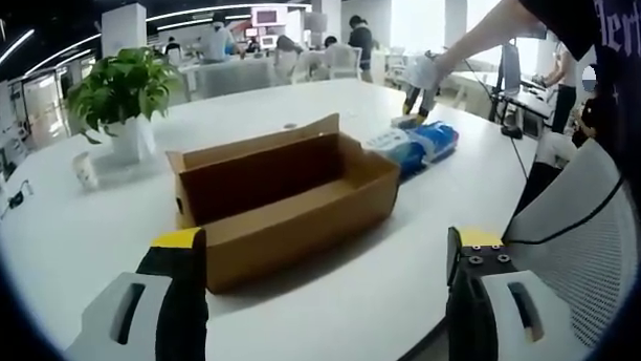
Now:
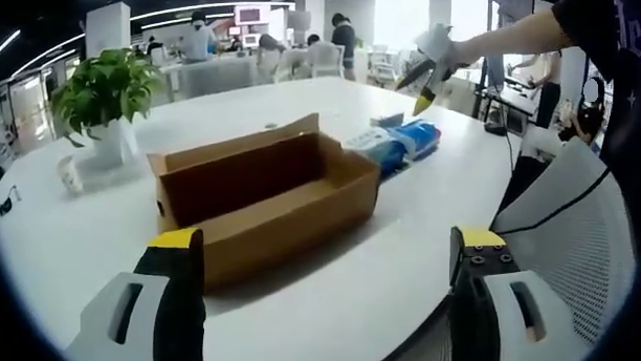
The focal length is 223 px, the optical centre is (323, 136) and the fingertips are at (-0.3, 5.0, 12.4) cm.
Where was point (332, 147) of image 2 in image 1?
[352, 147]
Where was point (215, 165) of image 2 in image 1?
[234, 163]
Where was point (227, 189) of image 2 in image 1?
[247, 187]
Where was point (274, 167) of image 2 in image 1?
[294, 166]
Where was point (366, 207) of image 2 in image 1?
[382, 208]
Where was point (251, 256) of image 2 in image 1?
[269, 254]
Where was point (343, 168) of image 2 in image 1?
[361, 168]
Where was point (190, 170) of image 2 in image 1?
[208, 168]
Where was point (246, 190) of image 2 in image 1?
[265, 189]
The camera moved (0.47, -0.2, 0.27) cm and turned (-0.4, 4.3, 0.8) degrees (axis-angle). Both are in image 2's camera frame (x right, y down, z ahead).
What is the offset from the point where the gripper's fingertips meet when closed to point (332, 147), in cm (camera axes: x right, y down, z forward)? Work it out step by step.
Match in image 1: (352, 147)
Lens distortion: small
Corrected for the turn = (352, 147) rotated by (0.4, -4.3, -0.8) degrees = (335, 145)
Disparity in x = 335 - 332 = 3 px, too small to triangulate
Depth ≈ 38.0 cm
Right of the camera = (x - centre x) × depth / focal length = (332 - 323) × 38.0 / 223 = 1.5 cm
Down from the camera = (y - centre y) × depth / focal length = (147 - 136) × 38.0 / 223 = 1.9 cm
From the fingertips = (right, down, depth) - fingertips = (1.5, 1.9, 38.0) - (-0.3, 5.0, 12.4) = (1.8, -3.1, 25.6) cm
Between the fingers? no
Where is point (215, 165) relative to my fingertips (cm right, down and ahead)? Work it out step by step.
Match in image 1: (234, 163)
Lens distortion: small
Corrected for the turn = (234, 163) rotated by (0.4, -4.3, -0.8) degrees = (214, 164)
Disparity in x = 214 - 215 = -1 px, too small to triangulate
Depth ≈ 30.5 cm
Right of the camera ≈ -16.3 cm
Down from the camera ≈ 4.4 cm
From the fingertips = (right, down, depth) - fingertips = (-16.3, 4.4, 30.5) - (-0.3, 5.0, 12.4) = (-16.0, -0.6, 18.1) cm
Between the fingers? no
